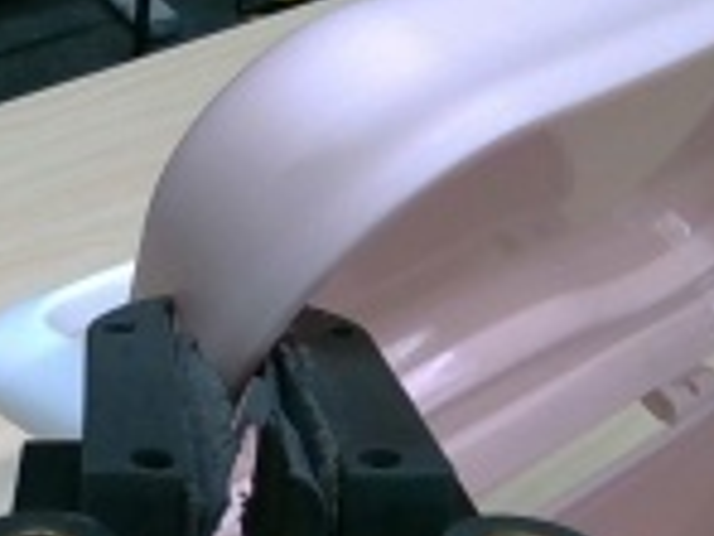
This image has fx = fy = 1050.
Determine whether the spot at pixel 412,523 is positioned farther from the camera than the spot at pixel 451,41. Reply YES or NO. NO
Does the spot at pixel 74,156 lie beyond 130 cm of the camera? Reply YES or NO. NO
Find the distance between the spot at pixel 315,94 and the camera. ~9.8 cm
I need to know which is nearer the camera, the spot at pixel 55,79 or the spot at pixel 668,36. The spot at pixel 668,36
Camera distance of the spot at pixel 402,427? ~8.6 cm
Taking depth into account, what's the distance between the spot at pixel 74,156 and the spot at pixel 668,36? ~43.9 cm
